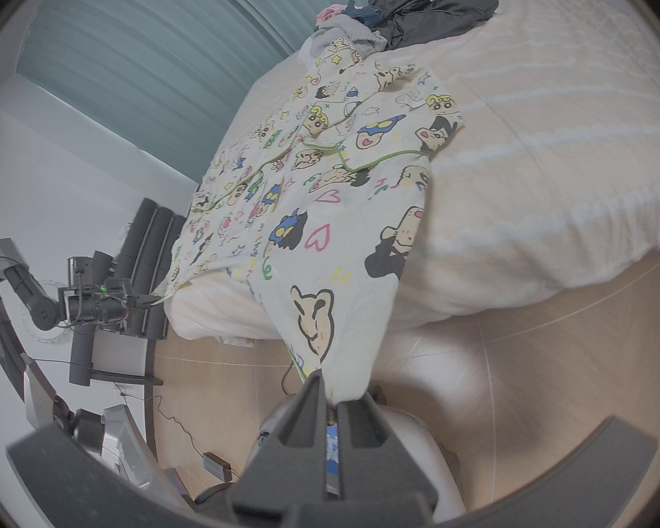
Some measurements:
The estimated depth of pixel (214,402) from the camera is 81.2 centimetres.
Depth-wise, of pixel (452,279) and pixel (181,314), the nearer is pixel (452,279).
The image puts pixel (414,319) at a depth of 18.6 centimetres.
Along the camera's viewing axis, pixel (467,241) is 13.8 centimetres out.
